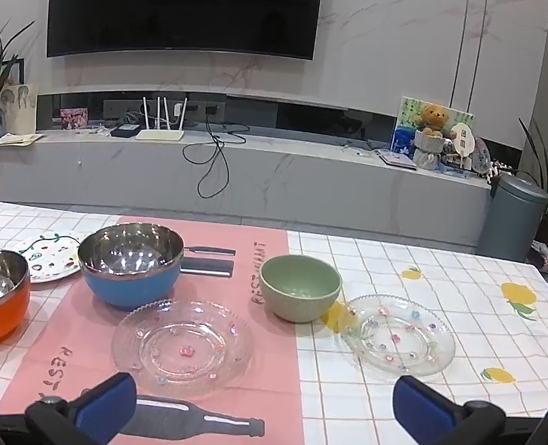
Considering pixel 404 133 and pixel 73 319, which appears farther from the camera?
pixel 404 133

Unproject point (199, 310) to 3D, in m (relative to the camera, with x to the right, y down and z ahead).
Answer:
(-0.084, 0.098, 0.436)

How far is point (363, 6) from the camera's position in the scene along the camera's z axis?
4.907 feet

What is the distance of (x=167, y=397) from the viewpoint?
32.1 cm

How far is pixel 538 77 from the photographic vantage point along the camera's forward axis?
1.55 meters

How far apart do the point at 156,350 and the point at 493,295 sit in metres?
0.50

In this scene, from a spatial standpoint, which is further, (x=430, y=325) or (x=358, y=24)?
(x=358, y=24)

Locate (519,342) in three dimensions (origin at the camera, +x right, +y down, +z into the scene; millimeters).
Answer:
(333, 149, 447)

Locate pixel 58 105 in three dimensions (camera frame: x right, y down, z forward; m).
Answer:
(-1.023, -0.605, 1.678)

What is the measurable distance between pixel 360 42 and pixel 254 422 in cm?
161.8

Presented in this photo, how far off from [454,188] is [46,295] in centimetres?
154.6

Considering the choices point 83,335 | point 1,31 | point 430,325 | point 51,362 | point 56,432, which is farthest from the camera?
point 1,31

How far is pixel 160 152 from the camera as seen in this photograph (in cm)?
150.9

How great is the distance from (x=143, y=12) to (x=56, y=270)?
1.35 m

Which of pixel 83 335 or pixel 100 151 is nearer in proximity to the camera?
pixel 83 335

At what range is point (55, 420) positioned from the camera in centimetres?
7.0

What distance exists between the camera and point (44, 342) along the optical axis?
0.36 metres

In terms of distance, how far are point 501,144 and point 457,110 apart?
0.31m

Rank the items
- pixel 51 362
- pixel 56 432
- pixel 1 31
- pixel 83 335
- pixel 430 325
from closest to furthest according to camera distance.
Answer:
pixel 56 432, pixel 51 362, pixel 83 335, pixel 430 325, pixel 1 31

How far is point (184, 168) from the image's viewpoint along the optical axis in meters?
1.53

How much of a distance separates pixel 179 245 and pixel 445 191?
1394 millimetres

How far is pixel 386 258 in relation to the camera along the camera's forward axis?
61.9cm

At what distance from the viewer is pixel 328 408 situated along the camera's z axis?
0.33 m
